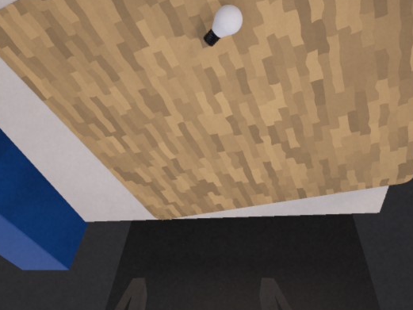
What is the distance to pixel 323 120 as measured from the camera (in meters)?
0.330

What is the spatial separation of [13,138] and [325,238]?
1.950 ft

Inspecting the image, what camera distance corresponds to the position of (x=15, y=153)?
1.266 m

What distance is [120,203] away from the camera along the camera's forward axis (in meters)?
0.502

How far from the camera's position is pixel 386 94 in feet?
0.980

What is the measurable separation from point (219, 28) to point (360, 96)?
0.547ft

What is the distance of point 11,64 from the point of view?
31.2 cm

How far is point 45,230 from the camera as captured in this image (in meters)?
1.412

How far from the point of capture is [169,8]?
0.836 feet

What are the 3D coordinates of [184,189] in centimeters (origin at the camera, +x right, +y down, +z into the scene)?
(-3.3, 5.1, 44.9)

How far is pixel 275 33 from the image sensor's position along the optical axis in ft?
0.863

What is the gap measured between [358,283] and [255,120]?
422 millimetres

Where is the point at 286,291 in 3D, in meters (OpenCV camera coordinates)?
(0.153, 0.260, 0.578)

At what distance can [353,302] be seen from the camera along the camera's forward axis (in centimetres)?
54.3

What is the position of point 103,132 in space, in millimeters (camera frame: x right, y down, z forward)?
(-131, -29, 376)

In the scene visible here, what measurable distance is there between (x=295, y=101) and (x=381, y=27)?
0.099 metres
